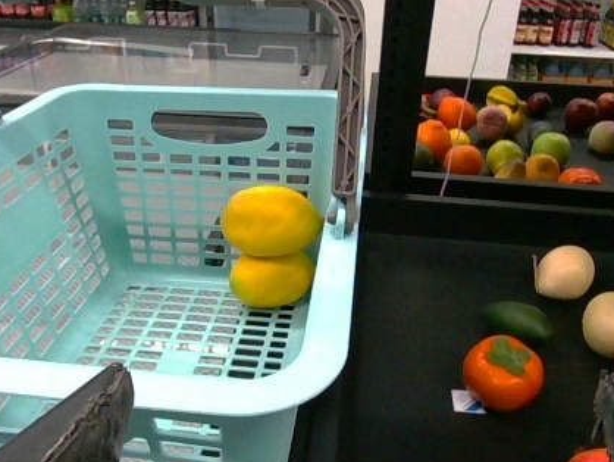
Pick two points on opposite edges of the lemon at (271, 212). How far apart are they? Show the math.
Actual span ≈ 6.0 cm
Edge pixels: (271, 186), (271, 256)
Apparent span = 256 - 186 = 70 px
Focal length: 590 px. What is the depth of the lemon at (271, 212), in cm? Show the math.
Distance from the camera = focal length * actual span / apparent span = 590 * 6.0 / 70 = 50.6 cm
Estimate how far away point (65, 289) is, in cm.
50.2
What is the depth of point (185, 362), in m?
0.48
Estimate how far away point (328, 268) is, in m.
0.26
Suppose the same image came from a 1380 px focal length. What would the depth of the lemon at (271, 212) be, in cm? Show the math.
Distance from the camera = focal length * actual span / apparent span = 1380 * 6.0 / 70 = 118.3 cm
